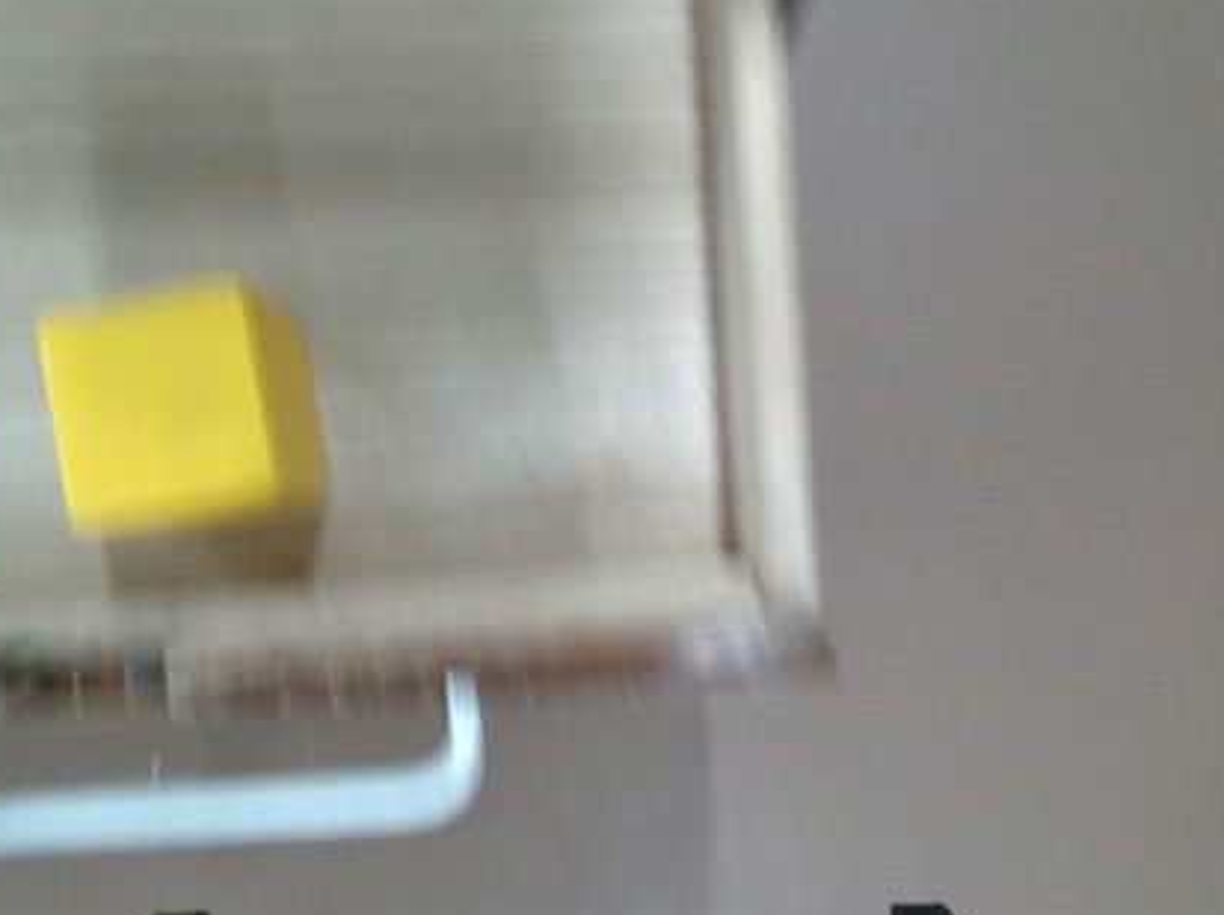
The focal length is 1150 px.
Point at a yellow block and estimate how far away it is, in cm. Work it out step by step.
Location: (185, 410)
Edge pixels: (57, 430), (311, 387)
Size in the image = √((311 - 57)² + (430 - 387)²) = 258 px
Actual size ≈ 6.0 cm
Depth = focal length × actual size / size in the image = 1150 × 6.0 / 258 = 26.7 cm
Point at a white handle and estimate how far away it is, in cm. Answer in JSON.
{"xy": [422, 795], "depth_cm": 27.3}
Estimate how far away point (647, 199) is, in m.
0.311
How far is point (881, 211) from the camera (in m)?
0.430
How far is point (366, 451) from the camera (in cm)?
30.5
